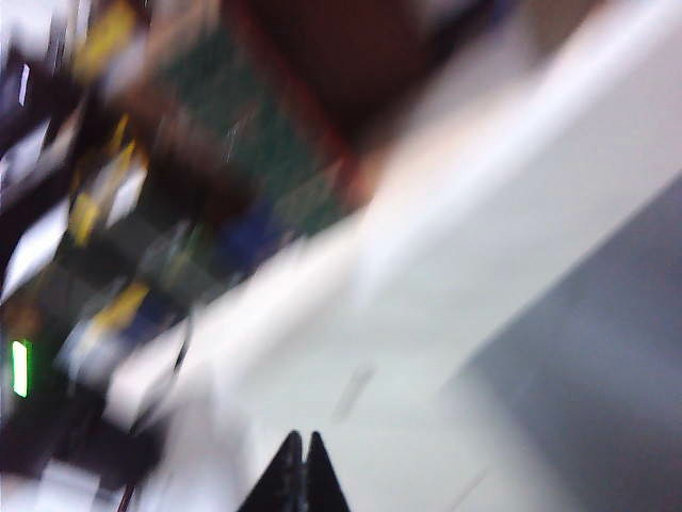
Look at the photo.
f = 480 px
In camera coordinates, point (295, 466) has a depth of 8.5 cm.
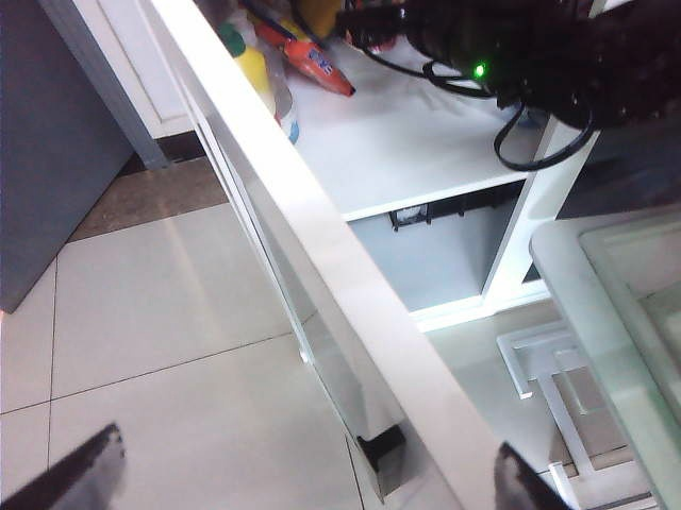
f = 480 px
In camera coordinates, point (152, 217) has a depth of 135.7 cm.
